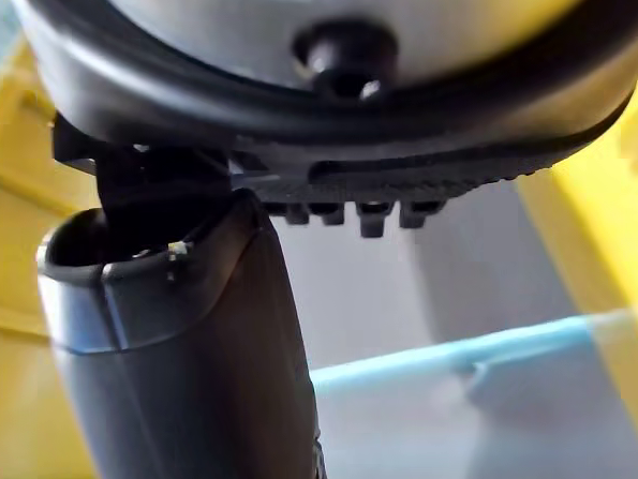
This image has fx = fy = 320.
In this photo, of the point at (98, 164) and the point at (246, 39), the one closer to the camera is the point at (246, 39).
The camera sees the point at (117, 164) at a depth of 68 millimeters.
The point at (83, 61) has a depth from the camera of 50 millimeters.
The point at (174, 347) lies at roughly 57 millimeters from the camera.
